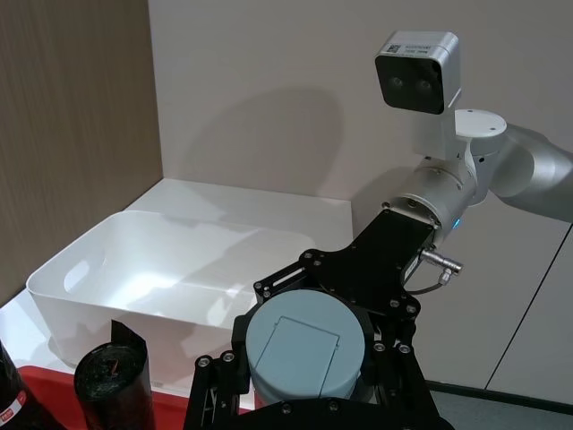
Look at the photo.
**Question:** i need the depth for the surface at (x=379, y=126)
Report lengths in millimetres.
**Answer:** Approx. 813 millimetres

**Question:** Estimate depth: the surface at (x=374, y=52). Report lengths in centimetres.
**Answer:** Approx. 75.0 centimetres

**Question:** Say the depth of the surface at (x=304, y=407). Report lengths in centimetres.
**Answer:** Approx. 12.8 centimetres

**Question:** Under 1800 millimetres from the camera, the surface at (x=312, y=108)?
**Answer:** Yep

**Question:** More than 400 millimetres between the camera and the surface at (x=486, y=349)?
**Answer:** Yep

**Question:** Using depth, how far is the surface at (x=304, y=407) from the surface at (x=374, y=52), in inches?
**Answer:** Approx. 30.2 inches

